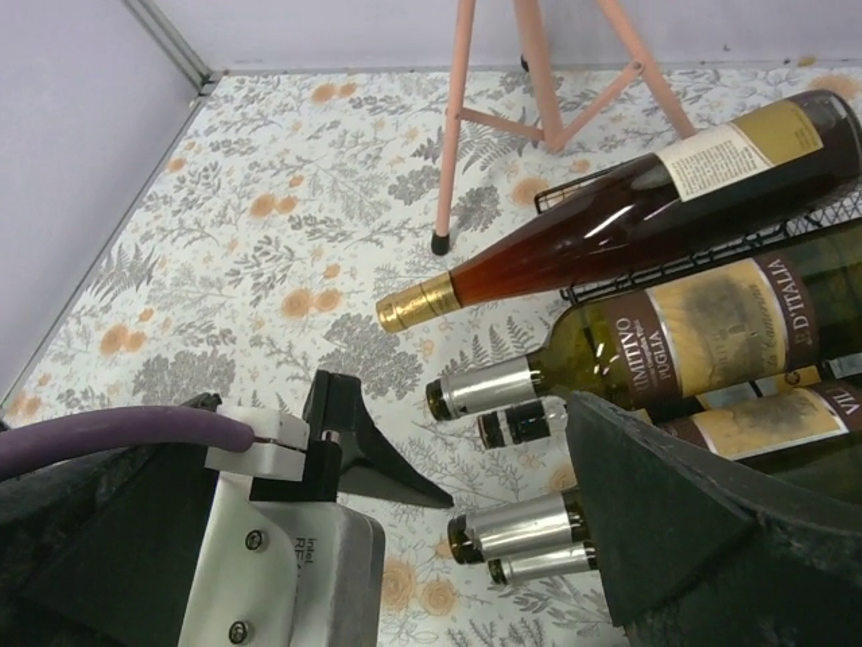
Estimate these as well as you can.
A gripper closing on the amber bottle at pixel 633,204 needs an opening of about 7.0 cm.
The amber bottle at pixel 633,204 appears at a camera distance of 37.1 cm.
